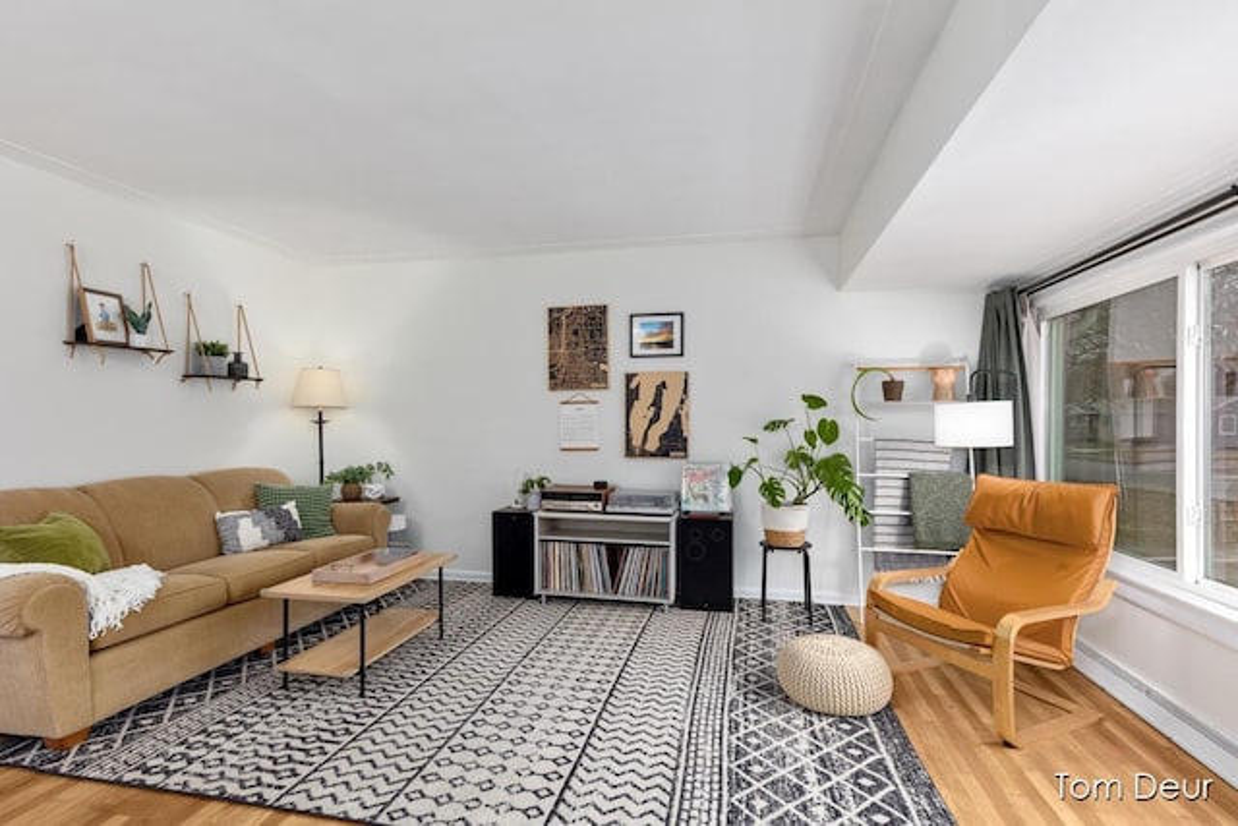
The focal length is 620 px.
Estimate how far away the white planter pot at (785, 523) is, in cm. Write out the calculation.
Edge pixels: (761, 524), (808, 524)
Real span: about 28.1 cm
Apparent span = 808 - 761 = 47 px
Distance from the camera = focal length * real span / apparent span = 620 * 28.1 / 47 = 370.7 cm
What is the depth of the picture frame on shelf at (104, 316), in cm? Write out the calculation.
Edge pixels: (103, 290), (103, 346)
Real span: about 30.2 cm
Apparent span = 346 - 290 = 56 px
Distance from the camera = focal length * real span / apparent span = 620 * 30.2 / 56 = 334.4 cm
